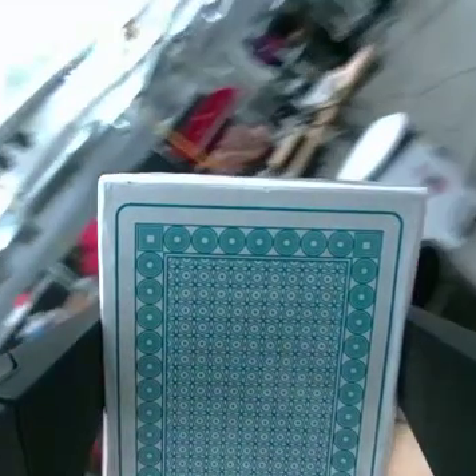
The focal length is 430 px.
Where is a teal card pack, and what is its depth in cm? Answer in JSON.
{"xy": [261, 328], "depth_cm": 9.0}
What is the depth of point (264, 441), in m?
0.095
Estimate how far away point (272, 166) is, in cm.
263.2
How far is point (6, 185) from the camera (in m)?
3.808
